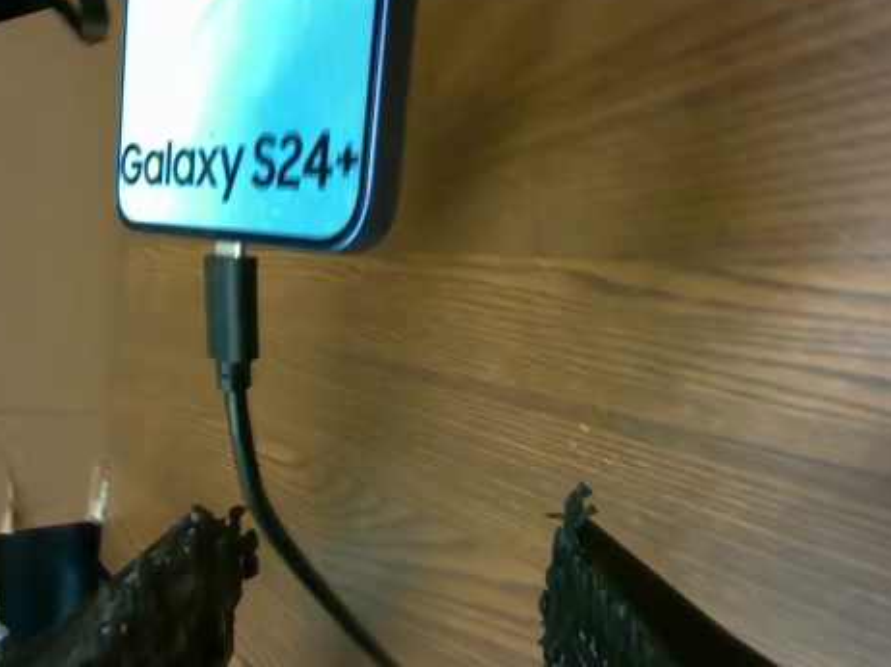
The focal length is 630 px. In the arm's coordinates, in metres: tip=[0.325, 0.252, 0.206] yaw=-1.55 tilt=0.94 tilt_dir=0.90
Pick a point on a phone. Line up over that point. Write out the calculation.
Phone: at (267, 53)
Where the gripper would land: (805, 449)
Offset right in the picture ≈ -0.015 m
Offset up in the picture ≈ 0.078 m
Picture right, in the arm's axes = (cos(yaw), sin(yaw)) = (cos(-1.55), sin(-1.55)) = (0.021, -1.000)
Picture up, in the arm's axes = (-sin(yaw), cos(yaw)) = (1.000, 0.021)
Move = offset right × picture right + offset up × picture up = -0.015 × (0.021, -1.000) + 0.078 × (1.000, 0.021) = (0.078, 0.017) m
New position = tip + move = (0.325, 0.252) + (0.078, 0.017) = (0.403, 0.269) m
Distance to move = √(0.078² + 0.017²) = 0.080 m
Lined up already (within 0.02 m)? 0.080 ≥ 0.02, so no
